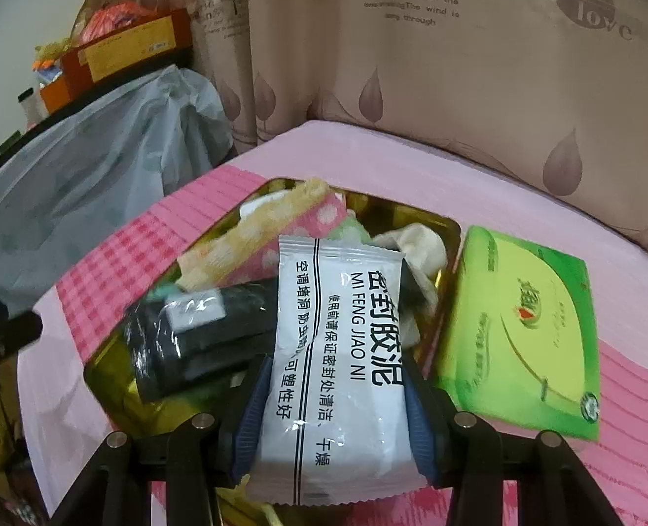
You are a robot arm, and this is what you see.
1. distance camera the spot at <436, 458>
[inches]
2.4
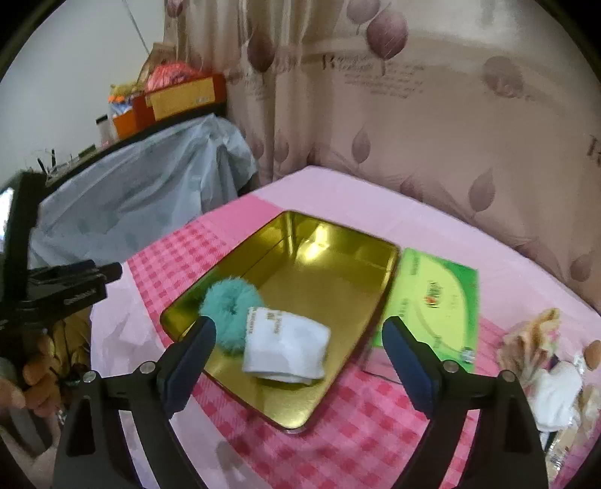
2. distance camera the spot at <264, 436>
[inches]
6.1
